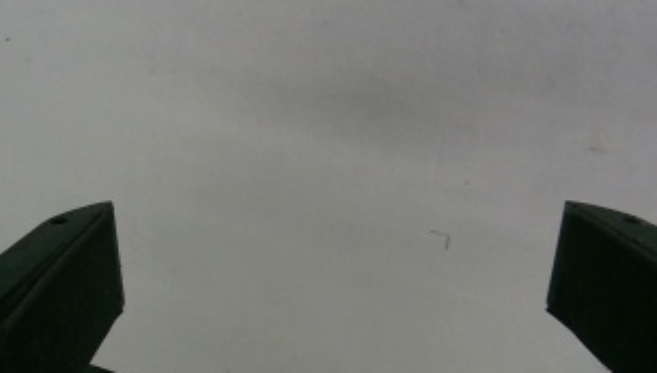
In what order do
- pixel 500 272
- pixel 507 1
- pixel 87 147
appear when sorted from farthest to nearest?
pixel 87 147 > pixel 500 272 > pixel 507 1

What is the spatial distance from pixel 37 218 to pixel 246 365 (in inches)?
4.44

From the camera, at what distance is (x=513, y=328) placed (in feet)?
0.547

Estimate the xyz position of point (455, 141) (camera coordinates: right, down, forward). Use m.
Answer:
(0.041, -0.015, 0.155)

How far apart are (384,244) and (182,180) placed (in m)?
0.081

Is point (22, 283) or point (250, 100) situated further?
point (250, 100)

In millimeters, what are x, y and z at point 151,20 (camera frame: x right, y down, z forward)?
(-64, -60, 165)

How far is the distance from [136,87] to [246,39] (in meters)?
0.048

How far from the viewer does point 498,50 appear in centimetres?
14.6

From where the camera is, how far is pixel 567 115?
0.483 ft

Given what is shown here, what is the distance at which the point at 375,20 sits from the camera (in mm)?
151

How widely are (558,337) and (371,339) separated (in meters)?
0.064

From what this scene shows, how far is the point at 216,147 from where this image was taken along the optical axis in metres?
0.172

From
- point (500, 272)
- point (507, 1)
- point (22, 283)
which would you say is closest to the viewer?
point (22, 283)

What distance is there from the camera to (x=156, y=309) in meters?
0.196

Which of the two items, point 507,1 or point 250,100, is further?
point 250,100

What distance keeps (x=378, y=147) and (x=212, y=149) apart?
0.061 meters

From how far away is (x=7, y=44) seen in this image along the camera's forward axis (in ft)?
0.590

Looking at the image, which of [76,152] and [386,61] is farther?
[76,152]

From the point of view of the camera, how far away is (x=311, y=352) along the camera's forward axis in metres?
0.186

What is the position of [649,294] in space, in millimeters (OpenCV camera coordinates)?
(49, 16, 75)

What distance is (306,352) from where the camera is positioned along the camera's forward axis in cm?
18.6

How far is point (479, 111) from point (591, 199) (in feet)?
0.144
